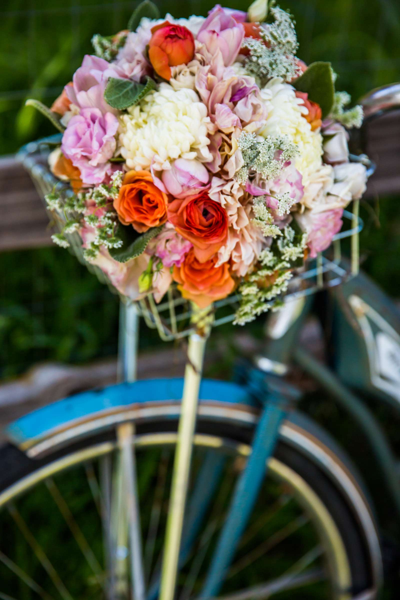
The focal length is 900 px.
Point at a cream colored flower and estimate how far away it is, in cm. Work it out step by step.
Pixel: (291, 125)
Opposite edges: (270, 81), (314, 172)
Apparent span = √((314 − 270)² + (172 − 81)²) = 101 px
Actual span ≈ 9.5 cm
Depth = focal length × actual span / apparent span = 900 × 9.5 / 101 = 84.7 cm
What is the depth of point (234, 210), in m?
0.81
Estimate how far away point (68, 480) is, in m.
1.58
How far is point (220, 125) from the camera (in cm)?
80.6
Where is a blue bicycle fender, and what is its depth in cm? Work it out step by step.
Pixel: (114, 402)
Opposite edges: (6, 428), (244, 388)
Apparent span = √((244 − 6)² + (428 − 388)²) = 241 px
Actual span ≈ 29.9 cm
Depth = focal length × actual span / apparent span = 900 × 29.9 / 241 = 111.7 cm
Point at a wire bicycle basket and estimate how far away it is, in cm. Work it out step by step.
Pixel: (174, 302)
Opposite edges: (51, 222), (356, 273)
Apparent span = √((356 − 51)² + (273 − 222)²) = 309 px
Actual span ≈ 34.3 cm
Depth = focal length × actual span / apparent span = 900 × 34.3 / 309 = 99.9 cm
